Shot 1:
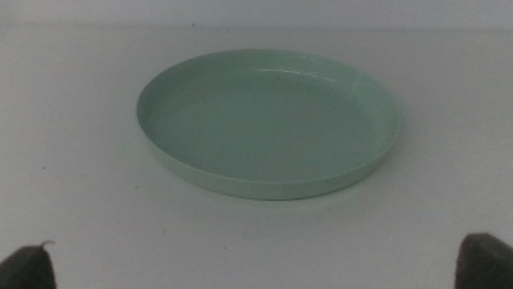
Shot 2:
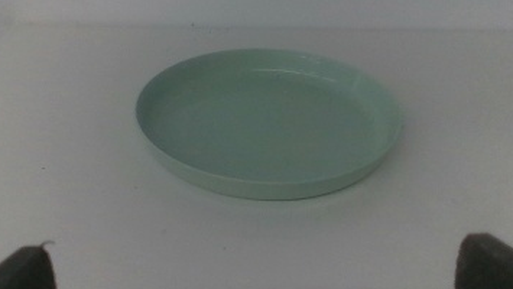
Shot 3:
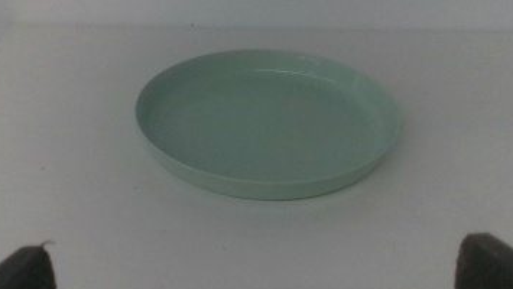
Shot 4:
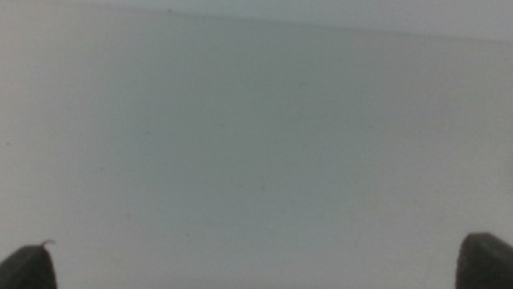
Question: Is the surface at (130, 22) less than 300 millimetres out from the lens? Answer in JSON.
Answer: {"result": false}

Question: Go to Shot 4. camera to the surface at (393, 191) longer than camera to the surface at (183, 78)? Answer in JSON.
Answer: {"result": false}

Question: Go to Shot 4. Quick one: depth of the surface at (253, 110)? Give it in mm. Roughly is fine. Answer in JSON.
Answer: {"result_mm": 490}

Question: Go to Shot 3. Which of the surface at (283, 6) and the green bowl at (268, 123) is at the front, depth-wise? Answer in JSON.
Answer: {"result": "green bowl at (268, 123)"}

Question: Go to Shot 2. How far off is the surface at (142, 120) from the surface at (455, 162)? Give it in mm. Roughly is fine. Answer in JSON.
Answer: {"result_mm": 218}

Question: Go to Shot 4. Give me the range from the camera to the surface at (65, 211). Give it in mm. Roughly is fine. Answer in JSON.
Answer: {"result_mm": 375}

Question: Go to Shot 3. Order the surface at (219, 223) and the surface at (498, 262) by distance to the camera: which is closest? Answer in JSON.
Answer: {"result": "surface at (498, 262)"}

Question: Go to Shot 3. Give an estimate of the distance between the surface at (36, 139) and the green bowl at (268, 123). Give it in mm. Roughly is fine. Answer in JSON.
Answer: {"result_mm": 165}

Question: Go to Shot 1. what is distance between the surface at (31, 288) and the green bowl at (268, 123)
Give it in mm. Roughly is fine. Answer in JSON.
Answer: {"result_mm": 378}

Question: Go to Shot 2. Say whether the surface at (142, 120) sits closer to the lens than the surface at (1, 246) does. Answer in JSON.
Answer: {"result": false}

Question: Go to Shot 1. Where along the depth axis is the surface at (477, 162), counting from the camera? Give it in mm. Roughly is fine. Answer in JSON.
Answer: {"result_mm": 450}

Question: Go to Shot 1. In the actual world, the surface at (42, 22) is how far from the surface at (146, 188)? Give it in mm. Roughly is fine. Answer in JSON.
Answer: {"result_mm": 289}

